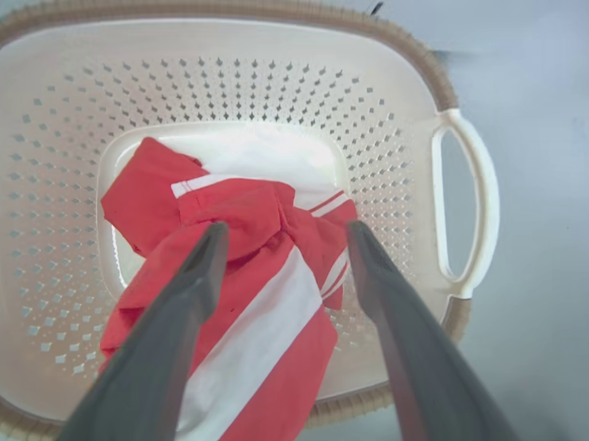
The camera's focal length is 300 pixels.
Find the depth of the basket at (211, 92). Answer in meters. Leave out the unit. 0.256
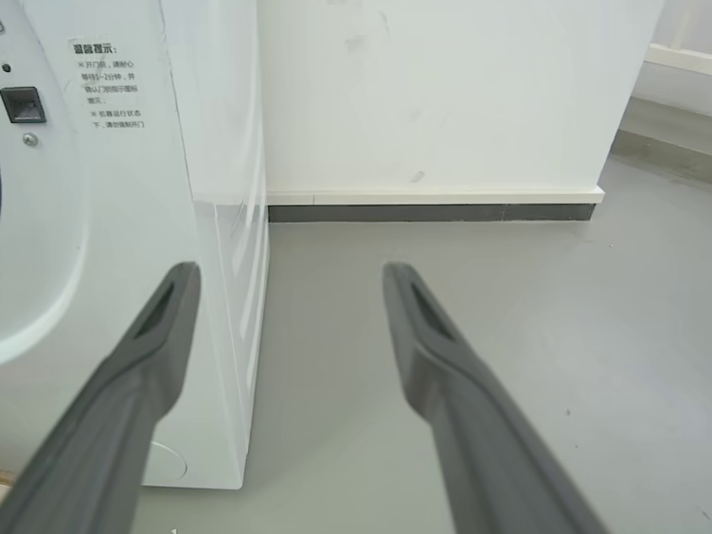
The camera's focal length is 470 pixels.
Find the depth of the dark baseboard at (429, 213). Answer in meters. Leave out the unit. 1.015
